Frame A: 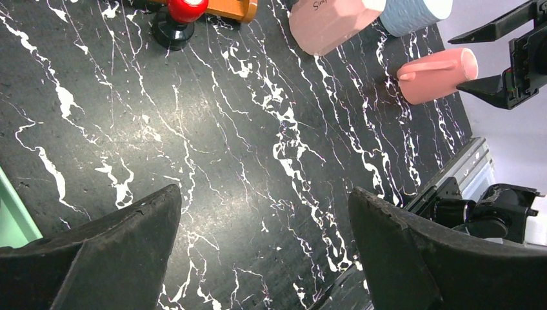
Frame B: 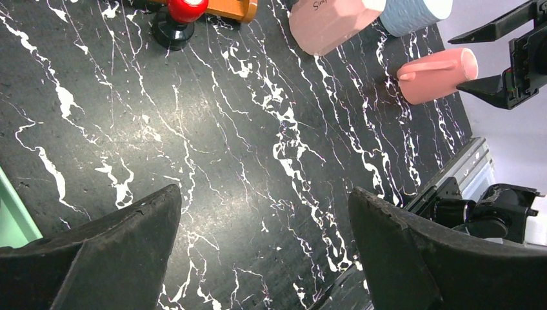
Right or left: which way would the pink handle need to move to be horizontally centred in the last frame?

left

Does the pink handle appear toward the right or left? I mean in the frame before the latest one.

right

